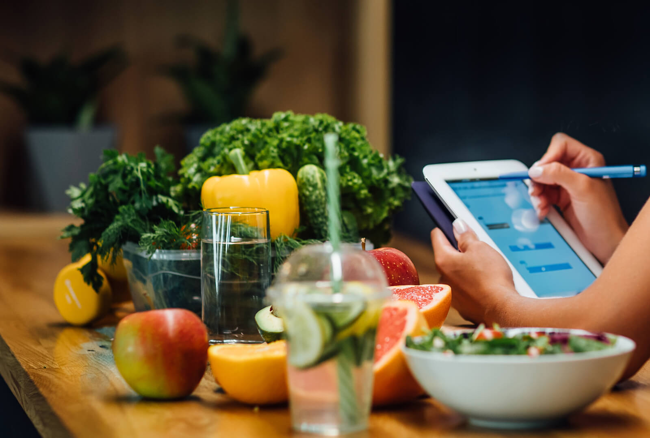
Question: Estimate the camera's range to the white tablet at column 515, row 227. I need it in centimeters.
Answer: Maybe 120.9cm.

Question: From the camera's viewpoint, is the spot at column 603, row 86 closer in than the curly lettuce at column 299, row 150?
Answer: No

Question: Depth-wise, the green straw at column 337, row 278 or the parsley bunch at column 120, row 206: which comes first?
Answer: The green straw, I think.

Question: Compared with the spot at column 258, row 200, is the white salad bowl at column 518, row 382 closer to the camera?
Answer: Yes

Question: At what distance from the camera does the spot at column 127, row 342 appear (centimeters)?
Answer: It's roughly 93.9cm from the lens.

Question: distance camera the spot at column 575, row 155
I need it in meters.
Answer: The camera is 1.287m from the spot at column 575, row 155.

